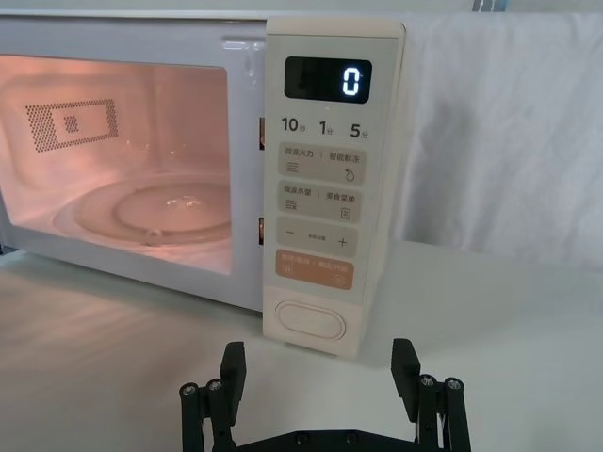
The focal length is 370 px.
longest side of the button @ [300, 317] (inches)	2.2
the button @ [300, 317] distance to camera (inches)	11.5
